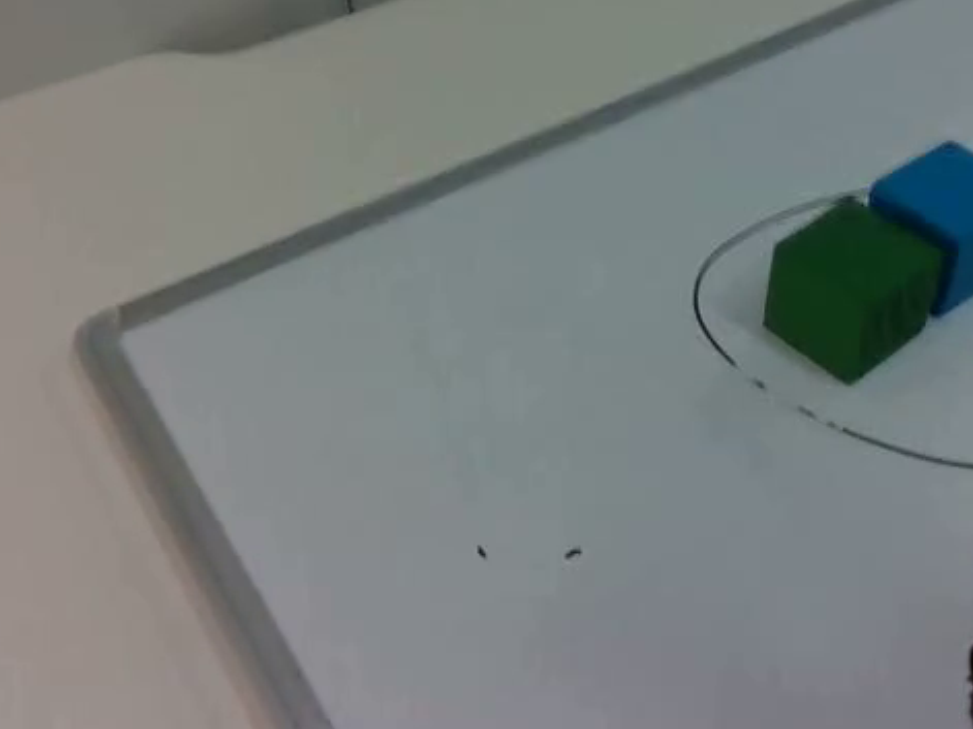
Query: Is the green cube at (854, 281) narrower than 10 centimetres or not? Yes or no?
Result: Yes
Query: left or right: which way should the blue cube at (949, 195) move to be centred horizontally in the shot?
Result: Left
